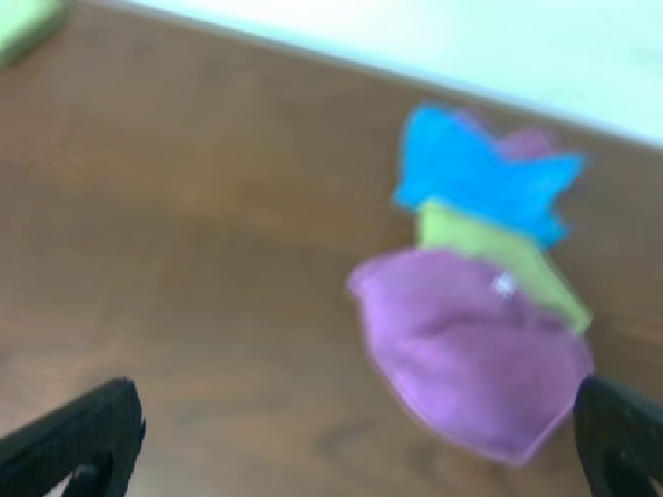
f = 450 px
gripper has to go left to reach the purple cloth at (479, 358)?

no

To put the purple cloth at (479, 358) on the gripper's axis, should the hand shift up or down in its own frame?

down

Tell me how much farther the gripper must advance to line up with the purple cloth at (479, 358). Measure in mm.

300

